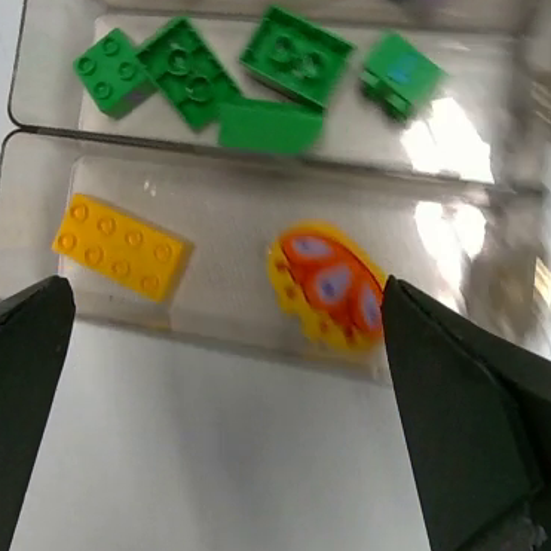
Q1. If this photo were printed on thin paper and viewed from the back against a light, which side would the green lego at <186, 70> be on, right or left?
A1. right

Q2. Which way should the wrist camera pan, left or right, to push the green lego at <186, 70> out of the image soonest?
A2. right

Q3. To push the orange lego at <100, 236> aside, should the gripper travel along the left or right part of the frame?
A3. left

